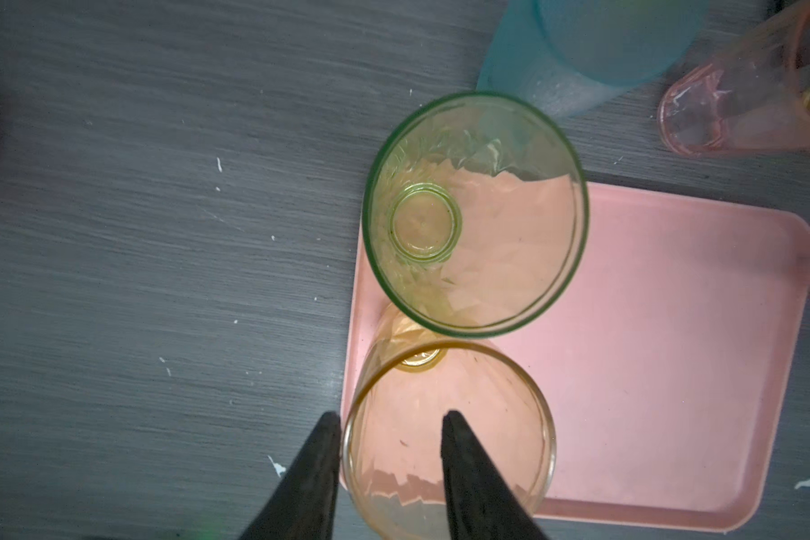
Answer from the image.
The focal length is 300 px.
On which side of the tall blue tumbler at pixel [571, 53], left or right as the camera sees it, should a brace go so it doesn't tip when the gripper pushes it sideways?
Right.
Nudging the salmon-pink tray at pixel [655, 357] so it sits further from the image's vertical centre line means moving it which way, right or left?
Right.
